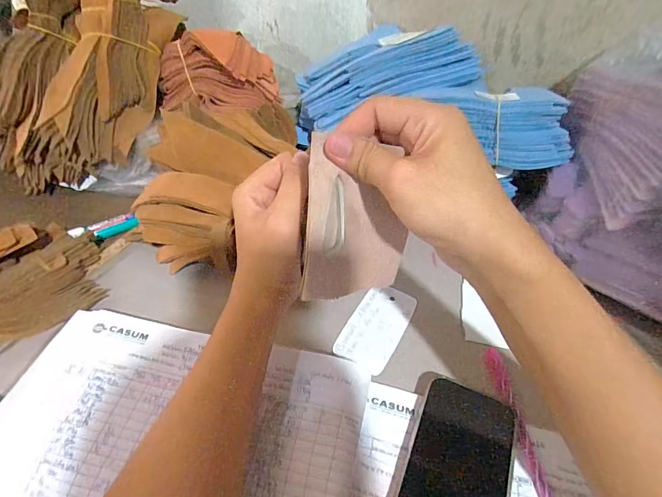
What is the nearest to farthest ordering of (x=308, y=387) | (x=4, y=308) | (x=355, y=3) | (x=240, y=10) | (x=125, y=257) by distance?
(x=308, y=387)
(x=4, y=308)
(x=125, y=257)
(x=355, y=3)
(x=240, y=10)

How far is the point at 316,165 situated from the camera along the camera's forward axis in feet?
0.768

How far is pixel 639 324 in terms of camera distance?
38.1 cm

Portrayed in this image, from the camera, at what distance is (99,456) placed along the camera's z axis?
0.901ft

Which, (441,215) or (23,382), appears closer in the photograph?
(441,215)

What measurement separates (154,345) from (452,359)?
0.272 m

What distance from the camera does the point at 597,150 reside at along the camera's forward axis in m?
0.384

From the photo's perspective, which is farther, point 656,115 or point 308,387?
point 656,115

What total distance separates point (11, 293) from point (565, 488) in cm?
48.4

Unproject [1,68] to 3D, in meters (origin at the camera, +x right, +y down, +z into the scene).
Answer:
(-0.418, -0.228, 0.480)

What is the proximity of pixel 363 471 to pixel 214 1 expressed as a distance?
2.343 ft

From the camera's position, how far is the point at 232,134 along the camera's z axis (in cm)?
45.2

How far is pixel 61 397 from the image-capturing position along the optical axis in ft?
0.982

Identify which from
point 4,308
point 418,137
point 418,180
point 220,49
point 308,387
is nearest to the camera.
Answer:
point 418,180

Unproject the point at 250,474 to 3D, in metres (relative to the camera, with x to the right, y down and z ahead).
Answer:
(-0.057, 0.160, 0.269)

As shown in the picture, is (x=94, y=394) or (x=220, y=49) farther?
(x=220, y=49)

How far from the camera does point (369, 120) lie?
0.766ft

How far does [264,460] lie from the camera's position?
271mm

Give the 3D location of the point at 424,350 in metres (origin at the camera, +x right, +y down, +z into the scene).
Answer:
(0.089, 0.097, 0.361)

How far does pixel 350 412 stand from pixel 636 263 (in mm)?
296

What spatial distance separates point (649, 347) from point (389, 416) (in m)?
0.286

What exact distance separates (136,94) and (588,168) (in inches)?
20.89

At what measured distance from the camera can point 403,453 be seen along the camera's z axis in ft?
0.937
